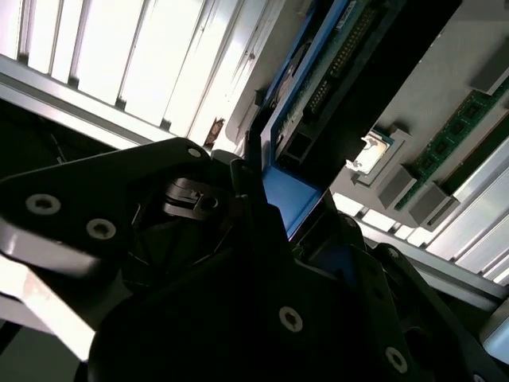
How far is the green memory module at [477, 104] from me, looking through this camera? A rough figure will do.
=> roughly 22 cm
